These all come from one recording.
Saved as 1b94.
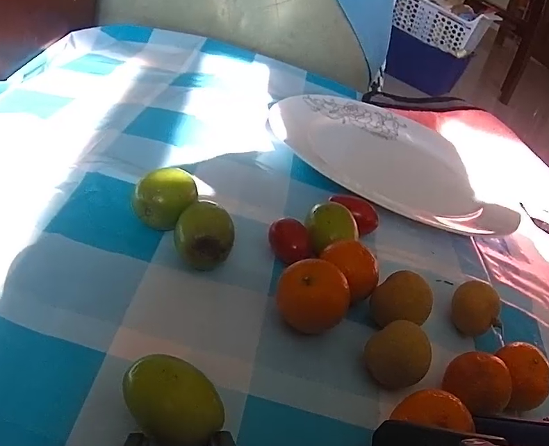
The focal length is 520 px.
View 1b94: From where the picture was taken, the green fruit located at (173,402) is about 0.146 m away.
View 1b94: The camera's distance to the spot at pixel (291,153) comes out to 0.367 m.
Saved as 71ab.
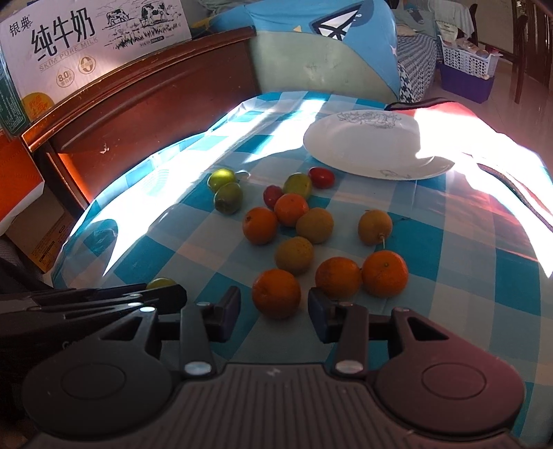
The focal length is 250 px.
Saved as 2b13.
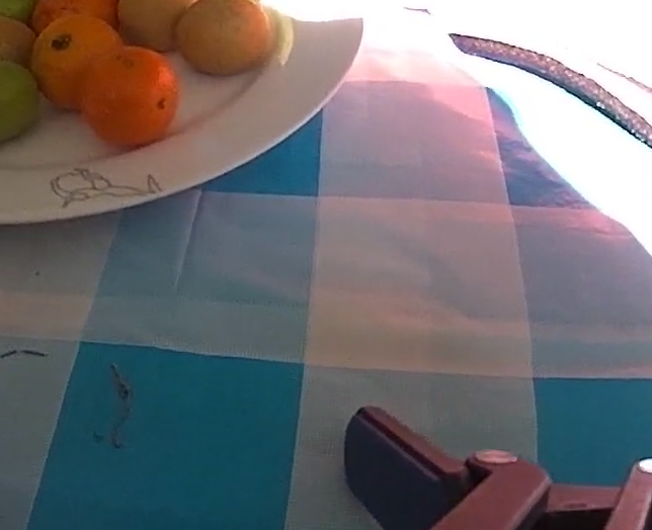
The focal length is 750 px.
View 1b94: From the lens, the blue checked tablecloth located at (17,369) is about 0.168 m away.
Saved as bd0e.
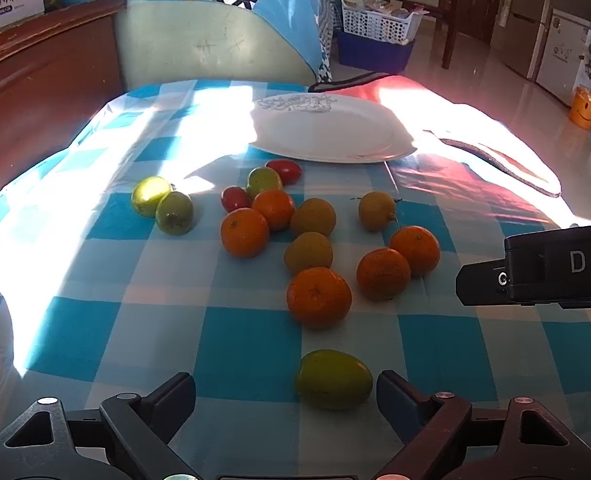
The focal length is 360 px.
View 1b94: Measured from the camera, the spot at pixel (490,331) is 0.265 m away.
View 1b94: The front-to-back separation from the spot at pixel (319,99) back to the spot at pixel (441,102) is 0.083 m.
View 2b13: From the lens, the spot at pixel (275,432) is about 0.171 m away.
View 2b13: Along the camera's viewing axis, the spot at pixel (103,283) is 0.195 m out.
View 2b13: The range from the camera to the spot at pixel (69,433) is 0.167 m.
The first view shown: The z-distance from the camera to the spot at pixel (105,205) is 0.262 m.
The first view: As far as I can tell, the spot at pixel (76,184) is 0.272 m from the camera.
